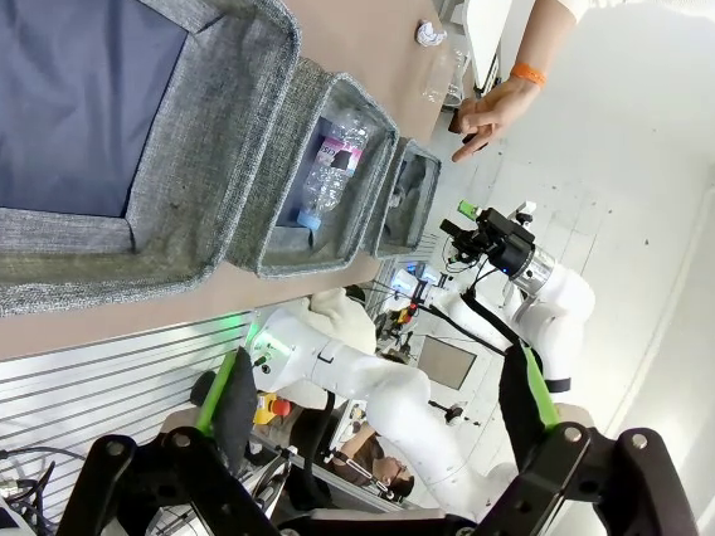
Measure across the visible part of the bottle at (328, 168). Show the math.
Physical size ≈ 4.9 cm
Endpoints: (315, 162), (348, 178)
Size in pixels = √((348 − 315)² + (178 − 162)²) = 37 px
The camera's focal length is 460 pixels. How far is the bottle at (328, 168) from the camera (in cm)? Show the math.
Distance = focal length × physical size / size in pixels = 460 × 4.9 / 37 = 60.9 cm
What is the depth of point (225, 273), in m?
0.53
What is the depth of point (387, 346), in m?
2.35
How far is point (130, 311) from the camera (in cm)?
39.3
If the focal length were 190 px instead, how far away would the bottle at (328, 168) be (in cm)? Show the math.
Distance = focal length × physical size / size in pixels = 190 × 4.9 / 37 = 25.2 cm
